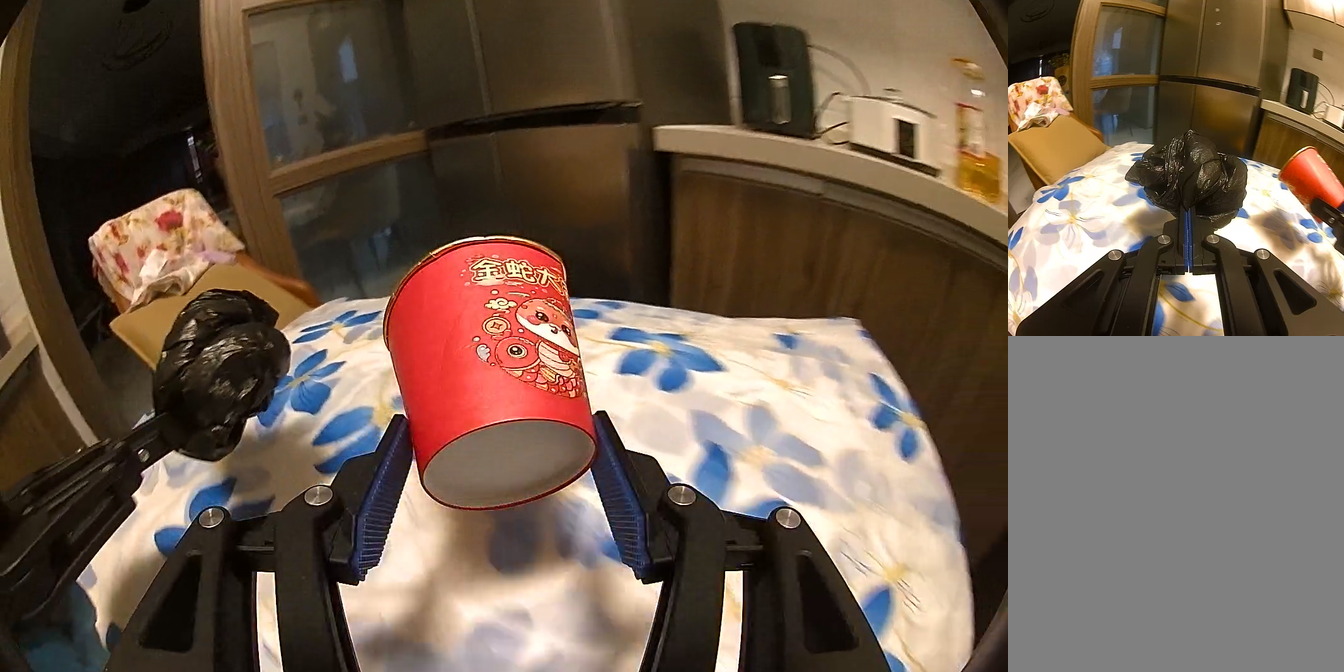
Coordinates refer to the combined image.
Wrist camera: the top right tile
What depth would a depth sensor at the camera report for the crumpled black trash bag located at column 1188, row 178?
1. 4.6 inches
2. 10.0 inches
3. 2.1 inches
1. 4.6 inches
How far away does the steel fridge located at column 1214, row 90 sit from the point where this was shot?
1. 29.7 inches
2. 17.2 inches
1. 29.7 inches
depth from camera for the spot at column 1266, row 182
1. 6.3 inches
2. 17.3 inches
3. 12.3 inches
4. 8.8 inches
3. 12.3 inches
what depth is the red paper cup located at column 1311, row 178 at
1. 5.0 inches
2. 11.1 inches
1. 5.0 inches
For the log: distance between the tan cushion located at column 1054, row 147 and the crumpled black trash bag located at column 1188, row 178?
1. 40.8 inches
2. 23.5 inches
2. 23.5 inches
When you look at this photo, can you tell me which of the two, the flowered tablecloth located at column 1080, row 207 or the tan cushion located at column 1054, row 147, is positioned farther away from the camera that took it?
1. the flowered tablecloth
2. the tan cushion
2. the tan cushion
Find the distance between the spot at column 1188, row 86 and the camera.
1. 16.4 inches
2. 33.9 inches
2. 33.9 inches
